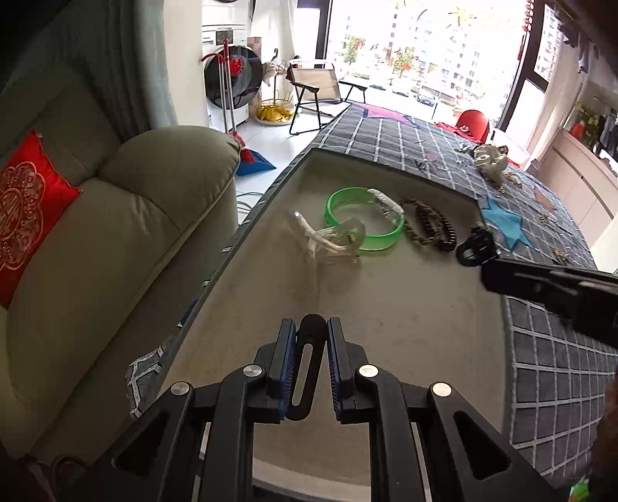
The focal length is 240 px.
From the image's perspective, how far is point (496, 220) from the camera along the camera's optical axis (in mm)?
270

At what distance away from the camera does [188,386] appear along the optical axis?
0.222ft

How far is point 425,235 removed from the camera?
0.718ft

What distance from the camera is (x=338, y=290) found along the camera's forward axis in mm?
178

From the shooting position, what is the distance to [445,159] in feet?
1.205

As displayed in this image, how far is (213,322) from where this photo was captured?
140 millimetres

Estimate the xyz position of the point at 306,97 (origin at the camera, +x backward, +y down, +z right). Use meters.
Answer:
(-1.246, -1.058, -0.031)

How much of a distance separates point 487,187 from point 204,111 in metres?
1.155

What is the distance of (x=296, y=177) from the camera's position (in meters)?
0.229

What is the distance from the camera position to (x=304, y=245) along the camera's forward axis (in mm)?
191

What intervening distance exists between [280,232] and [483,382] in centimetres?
21.3

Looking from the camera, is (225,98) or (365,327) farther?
(225,98)

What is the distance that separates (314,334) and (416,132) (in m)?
0.524

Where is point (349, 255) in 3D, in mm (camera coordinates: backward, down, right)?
(-186, -7, 30)

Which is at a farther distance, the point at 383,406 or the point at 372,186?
the point at 372,186

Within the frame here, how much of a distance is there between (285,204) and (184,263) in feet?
1.074

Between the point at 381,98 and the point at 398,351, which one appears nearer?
the point at 398,351

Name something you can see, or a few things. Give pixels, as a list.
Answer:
- green bangle (363, 224)
- black slotted clip (306, 366)
